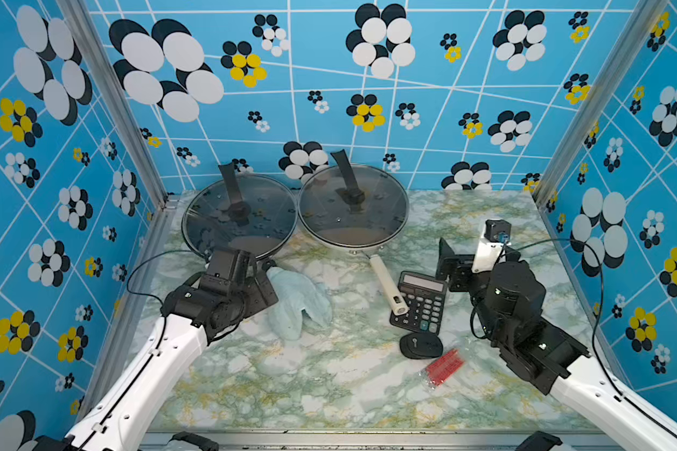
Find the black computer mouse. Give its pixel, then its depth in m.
(412, 346), 0.895 m
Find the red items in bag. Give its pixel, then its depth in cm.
(444, 368), 88.4 cm
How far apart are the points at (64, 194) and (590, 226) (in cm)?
126.0
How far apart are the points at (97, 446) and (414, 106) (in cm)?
96.1
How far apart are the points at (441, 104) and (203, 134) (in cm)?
64.7
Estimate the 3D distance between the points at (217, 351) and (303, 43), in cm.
74.2
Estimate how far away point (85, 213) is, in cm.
90.3
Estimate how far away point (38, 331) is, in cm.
76.2
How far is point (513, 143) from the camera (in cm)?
111.8
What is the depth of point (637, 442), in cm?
45.2
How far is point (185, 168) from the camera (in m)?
1.187
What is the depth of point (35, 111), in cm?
74.6
